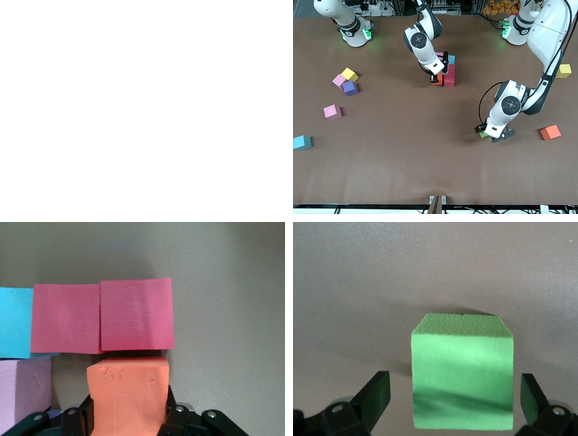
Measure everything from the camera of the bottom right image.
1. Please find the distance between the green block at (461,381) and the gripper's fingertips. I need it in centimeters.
3.6 cm.
